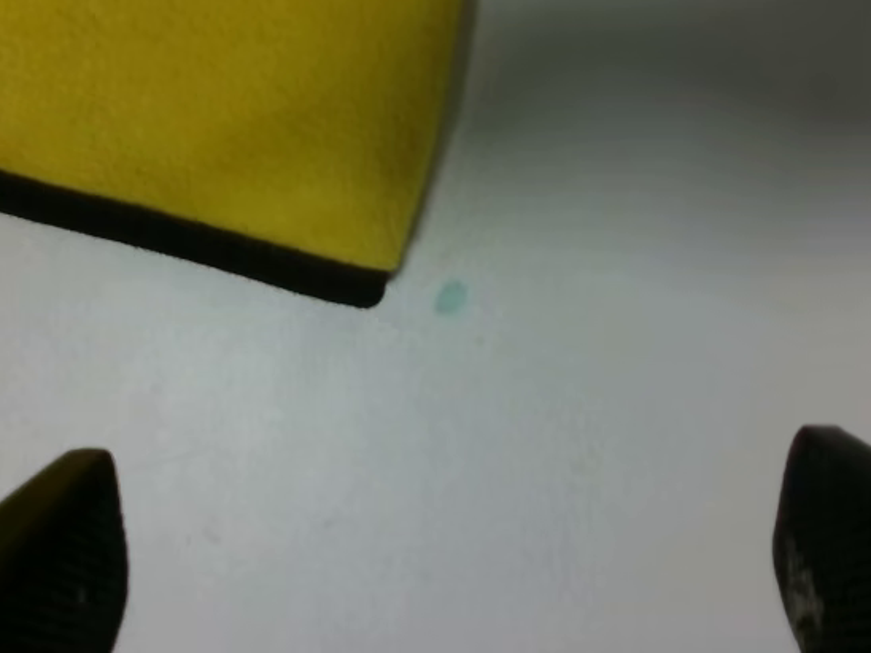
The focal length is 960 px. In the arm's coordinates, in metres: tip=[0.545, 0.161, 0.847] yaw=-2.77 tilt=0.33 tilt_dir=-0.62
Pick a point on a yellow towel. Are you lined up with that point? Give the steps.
Yellow towel: at (189, 73)
Spot straight below the gripper: (502, 349)
Offset right in the picture ≈ -0.066 m
Offset up in the picture ≈ 0.063 m
Picture right, in the arm's axes = (cos(yaw), sin(yaw)) = (cos(-2.77), sin(-2.77)) = (-0.932, -0.363)
Picture up, in the arm's axes = (-sin(yaw), cos(yaw)) = (0.363, -0.932)
Move = offset right × picture right + offset up × picture up = -0.066 × (-0.932, -0.363) + 0.063 × (0.363, -0.932) = (0.084, -0.035) m
Goal = tip + move = (0.545, 0.161) + (0.084, -0.035) = (0.629, 0.126) m
Length of the move = √(0.084² + (-0.035)²) = 0.091 m
Lined up (within 0.02 m)? 0.091 ≥ 0.02, so no
